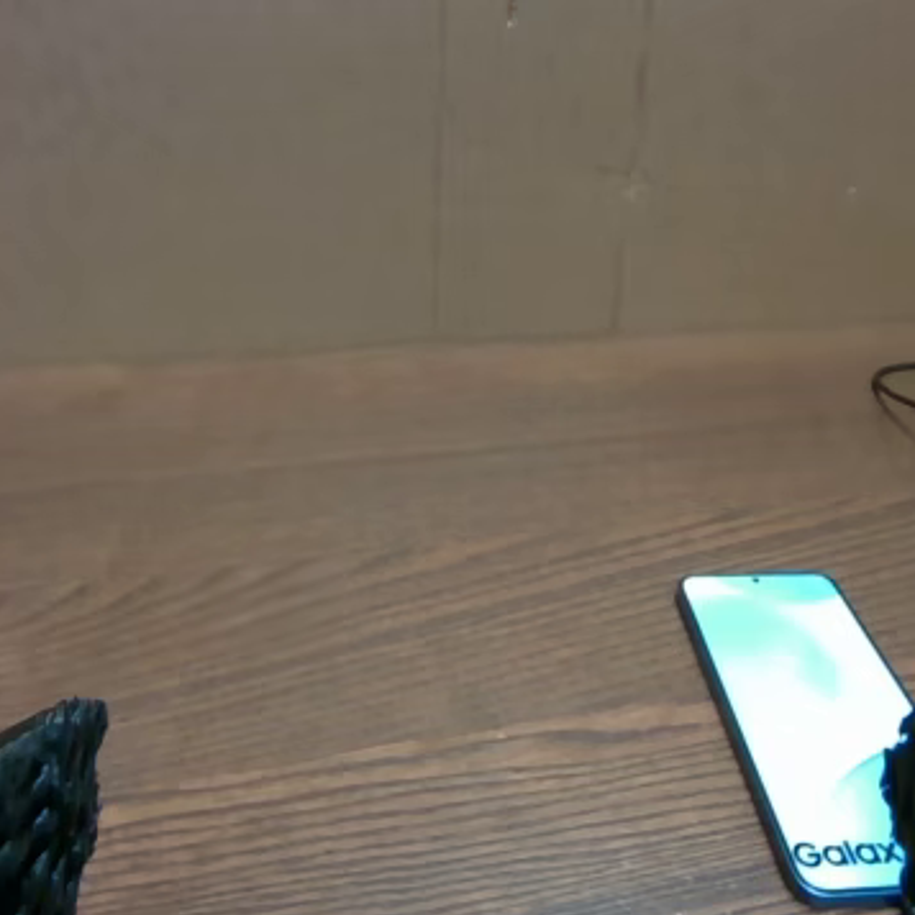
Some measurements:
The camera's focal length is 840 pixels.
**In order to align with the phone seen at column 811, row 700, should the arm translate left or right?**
right

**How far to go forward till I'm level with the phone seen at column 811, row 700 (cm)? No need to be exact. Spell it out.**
eighteen centimetres

